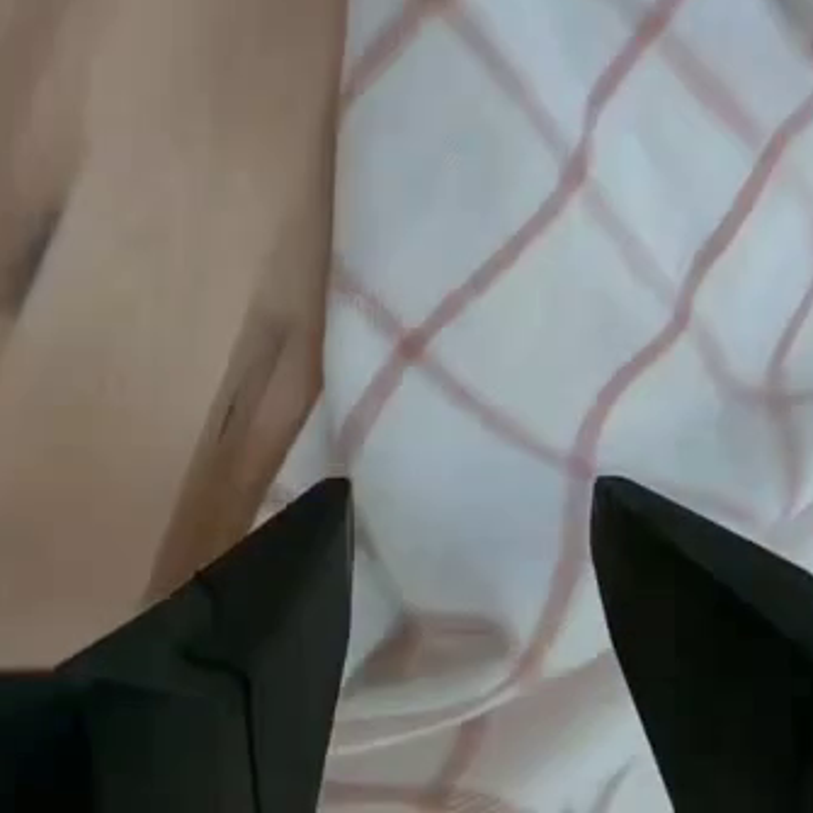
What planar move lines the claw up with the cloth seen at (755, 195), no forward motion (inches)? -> right 4.2 in, up 1.0 in
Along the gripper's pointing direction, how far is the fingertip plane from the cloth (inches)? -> approximately 6.9 in
